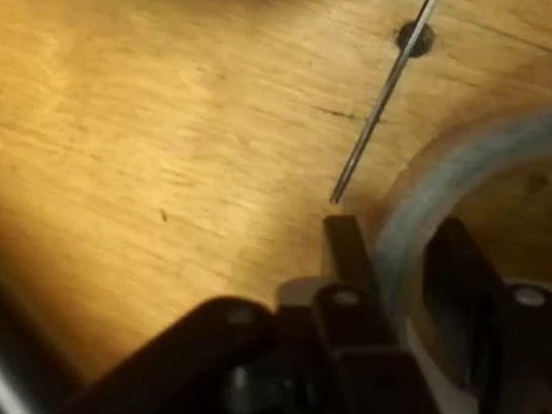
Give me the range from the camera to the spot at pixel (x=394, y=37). That's 0.196 meters.
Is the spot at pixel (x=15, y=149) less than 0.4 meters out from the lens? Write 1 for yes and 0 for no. 1
